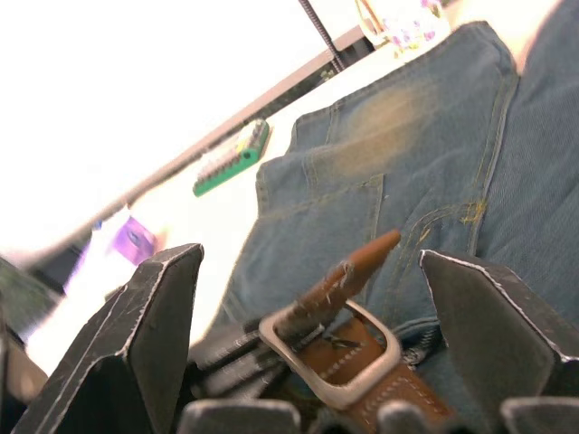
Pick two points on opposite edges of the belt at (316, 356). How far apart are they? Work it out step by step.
Real size ≈ 8.2 cm
Edge pixels: (194, 392), (391, 334)
Size in the image = √((391 - 194)² + (392 - 334)²) = 205 px
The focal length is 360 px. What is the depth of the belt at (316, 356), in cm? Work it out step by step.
Distance from the camera = focal length · real size / size in the image = 360 · 8.2 / 205 = 14.4 cm
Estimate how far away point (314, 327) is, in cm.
13.9
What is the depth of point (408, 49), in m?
0.41
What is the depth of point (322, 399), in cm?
12.4
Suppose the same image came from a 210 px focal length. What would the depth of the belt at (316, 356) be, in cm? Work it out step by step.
Distance from the camera = focal length · real size / size in the image = 210 · 8.2 / 205 = 8.4 cm
